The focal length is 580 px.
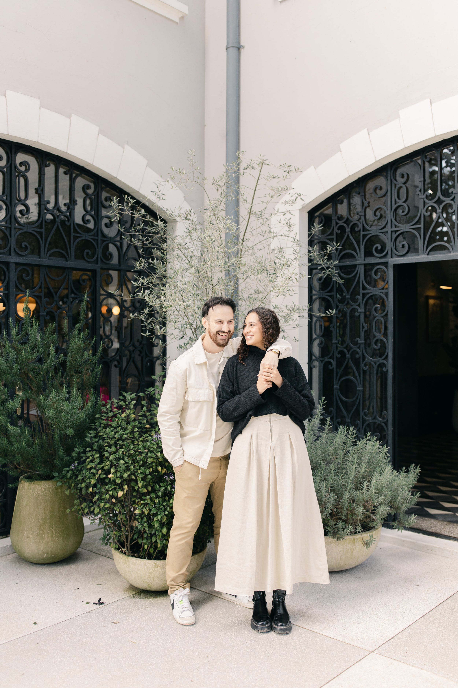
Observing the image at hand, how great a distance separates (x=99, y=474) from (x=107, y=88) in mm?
3311

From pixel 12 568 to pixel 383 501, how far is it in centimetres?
263

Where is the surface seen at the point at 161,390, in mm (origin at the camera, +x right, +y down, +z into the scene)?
(-512, 354, 4402)

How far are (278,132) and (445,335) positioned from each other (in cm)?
653

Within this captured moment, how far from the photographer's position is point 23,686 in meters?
2.65

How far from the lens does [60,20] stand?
467cm

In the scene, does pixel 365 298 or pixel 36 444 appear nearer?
pixel 36 444

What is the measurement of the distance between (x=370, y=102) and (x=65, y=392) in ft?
10.9

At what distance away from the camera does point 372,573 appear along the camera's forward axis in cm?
400

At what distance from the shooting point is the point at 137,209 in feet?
17.3

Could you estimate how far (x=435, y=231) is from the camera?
4.57 metres

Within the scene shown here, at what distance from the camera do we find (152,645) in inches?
119

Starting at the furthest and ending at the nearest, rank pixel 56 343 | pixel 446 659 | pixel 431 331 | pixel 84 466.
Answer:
pixel 431 331, pixel 56 343, pixel 84 466, pixel 446 659

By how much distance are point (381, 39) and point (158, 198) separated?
2236mm

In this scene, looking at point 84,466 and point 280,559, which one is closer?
point 280,559

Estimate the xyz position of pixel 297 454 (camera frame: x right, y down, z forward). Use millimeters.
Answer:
(380, 611, 3211)

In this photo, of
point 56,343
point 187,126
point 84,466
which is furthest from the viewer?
point 187,126

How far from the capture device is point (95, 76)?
4898mm

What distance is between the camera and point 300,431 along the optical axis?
3.29m

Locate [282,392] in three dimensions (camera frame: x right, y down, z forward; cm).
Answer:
(28, 26, 310)

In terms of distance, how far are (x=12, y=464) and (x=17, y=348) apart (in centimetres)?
84

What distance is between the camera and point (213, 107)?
579 cm

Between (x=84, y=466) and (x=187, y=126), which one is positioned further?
(x=187, y=126)
